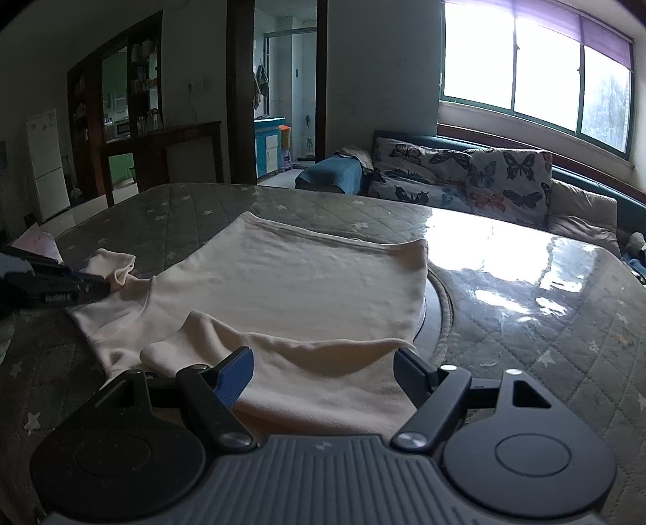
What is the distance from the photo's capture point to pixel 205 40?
177.3 cm

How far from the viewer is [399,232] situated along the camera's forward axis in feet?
1.491

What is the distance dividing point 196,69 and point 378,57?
60.18 inches

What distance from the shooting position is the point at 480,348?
0.243m

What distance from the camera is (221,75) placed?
6.332 ft

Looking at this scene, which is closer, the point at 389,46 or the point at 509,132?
the point at 389,46

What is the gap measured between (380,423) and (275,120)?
11.338ft

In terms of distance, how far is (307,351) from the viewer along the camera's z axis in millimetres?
227

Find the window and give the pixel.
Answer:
(537, 69)

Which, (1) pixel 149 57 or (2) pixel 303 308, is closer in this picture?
(2) pixel 303 308

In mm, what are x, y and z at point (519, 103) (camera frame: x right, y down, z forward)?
(1696, -1535, 1840)

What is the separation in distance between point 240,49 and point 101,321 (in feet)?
8.311

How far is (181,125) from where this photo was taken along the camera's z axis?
6.774 ft

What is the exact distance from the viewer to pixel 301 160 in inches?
161.32

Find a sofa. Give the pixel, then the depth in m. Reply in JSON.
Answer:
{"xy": [464, 178], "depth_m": 1.541}

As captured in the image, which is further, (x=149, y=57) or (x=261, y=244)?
(x=149, y=57)

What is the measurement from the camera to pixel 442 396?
0.248 ft

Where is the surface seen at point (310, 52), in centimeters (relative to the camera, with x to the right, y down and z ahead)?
(-16.8, -321.2, 332.3)

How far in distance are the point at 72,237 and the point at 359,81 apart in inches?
75.99
